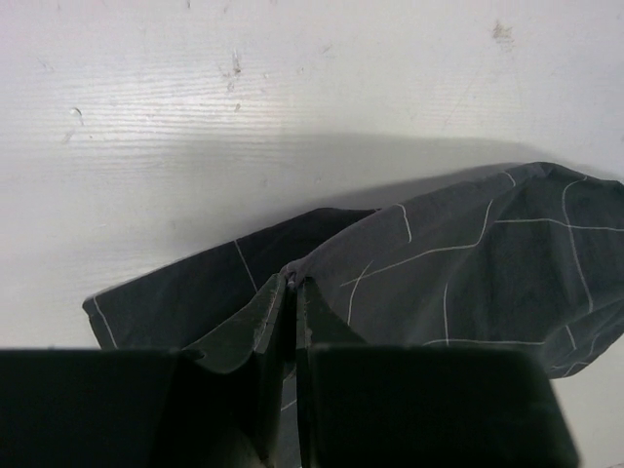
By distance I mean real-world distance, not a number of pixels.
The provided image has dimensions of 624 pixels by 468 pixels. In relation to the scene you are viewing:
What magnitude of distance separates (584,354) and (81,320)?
381mm

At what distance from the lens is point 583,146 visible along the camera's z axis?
1.033ft

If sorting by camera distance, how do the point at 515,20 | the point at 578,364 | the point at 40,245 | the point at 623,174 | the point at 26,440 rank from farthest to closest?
the point at 623,174
the point at 578,364
the point at 515,20
the point at 40,245
the point at 26,440

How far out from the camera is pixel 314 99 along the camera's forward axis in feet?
0.81

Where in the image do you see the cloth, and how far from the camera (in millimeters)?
[468, 264], 271 millimeters

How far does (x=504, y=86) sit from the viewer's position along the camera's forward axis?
0.926 ft

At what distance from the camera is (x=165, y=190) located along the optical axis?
0.24m

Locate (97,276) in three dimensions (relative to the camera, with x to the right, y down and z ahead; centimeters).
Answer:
(-13.4, 2.3, 24.0)

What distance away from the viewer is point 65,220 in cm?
22.8

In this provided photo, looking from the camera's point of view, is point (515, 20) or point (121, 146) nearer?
point (121, 146)

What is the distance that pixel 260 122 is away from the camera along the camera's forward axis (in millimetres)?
243

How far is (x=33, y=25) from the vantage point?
20.1 cm

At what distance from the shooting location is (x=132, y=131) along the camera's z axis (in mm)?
226

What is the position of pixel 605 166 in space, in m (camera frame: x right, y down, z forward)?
(0.258, -0.064, 0.326)

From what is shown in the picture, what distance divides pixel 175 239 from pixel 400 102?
17.8 centimetres

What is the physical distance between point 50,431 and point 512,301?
0.30m

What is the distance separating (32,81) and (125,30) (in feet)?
0.19

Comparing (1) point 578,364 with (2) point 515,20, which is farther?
(1) point 578,364
